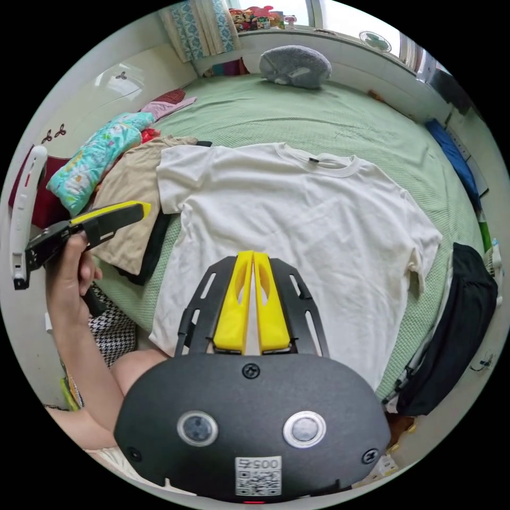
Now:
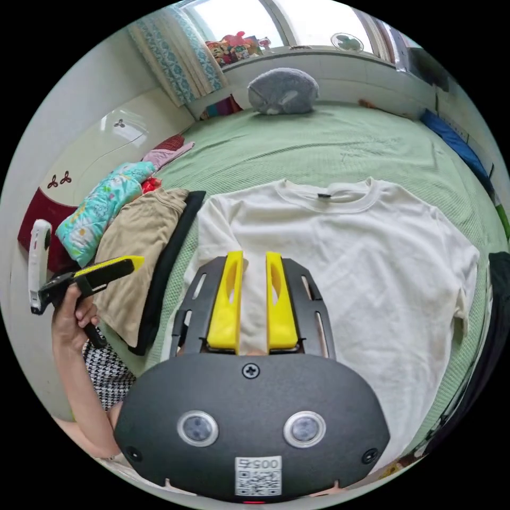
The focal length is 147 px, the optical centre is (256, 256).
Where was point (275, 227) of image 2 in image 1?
[272, 176]
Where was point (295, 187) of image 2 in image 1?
[291, 150]
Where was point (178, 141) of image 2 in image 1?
[179, 95]
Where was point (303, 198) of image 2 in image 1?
[297, 159]
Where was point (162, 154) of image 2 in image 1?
[161, 106]
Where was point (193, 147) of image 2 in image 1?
[195, 103]
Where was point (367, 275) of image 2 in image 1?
[337, 220]
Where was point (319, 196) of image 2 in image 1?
[309, 159]
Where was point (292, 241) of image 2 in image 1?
[284, 188]
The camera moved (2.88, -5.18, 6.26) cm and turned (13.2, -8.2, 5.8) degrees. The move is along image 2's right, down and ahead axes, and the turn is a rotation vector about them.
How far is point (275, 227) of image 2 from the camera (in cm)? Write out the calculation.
In image 1: (272, 176)
Lens distortion: too large to triangulate
Depth ≈ 22.6 cm
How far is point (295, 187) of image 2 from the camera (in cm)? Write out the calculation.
In image 1: (291, 150)
Lens distortion: too large to triangulate
Depth ≈ 25.2 cm
